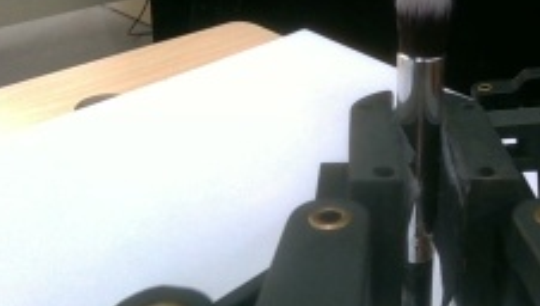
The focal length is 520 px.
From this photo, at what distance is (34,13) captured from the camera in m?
1.623

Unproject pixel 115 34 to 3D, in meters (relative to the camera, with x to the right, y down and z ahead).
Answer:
(-0.578, -0.458, 2.082)

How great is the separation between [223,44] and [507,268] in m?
0.565

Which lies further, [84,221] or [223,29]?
[223,29]

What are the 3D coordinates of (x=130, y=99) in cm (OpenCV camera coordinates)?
(-11.4, -4.6, 45.9)

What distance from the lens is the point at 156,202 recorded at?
0.356m

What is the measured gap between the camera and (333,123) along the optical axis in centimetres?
45.1

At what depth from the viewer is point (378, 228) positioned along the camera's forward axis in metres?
0.079

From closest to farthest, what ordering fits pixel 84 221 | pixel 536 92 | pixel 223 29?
pixel 536 92 → pixel 84 221 → pixel 223 29

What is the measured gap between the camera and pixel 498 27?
0.951 m

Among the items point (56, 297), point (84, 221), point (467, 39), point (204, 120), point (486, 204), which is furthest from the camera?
point (467, 39)

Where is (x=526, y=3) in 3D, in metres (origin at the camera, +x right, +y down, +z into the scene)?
(0.480, -0.279, 0.888)

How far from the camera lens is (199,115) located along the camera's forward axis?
17.45 inches

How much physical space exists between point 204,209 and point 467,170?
289mm

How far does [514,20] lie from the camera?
91.7 centimetres

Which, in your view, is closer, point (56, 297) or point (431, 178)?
point (431, 178)

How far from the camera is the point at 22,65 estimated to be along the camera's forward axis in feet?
6.052

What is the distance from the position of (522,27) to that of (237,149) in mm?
752

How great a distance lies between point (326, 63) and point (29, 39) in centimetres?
173.6

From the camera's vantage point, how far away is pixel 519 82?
0.574 ft

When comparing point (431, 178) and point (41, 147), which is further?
point (41, 147)

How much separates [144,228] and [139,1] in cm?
199.5
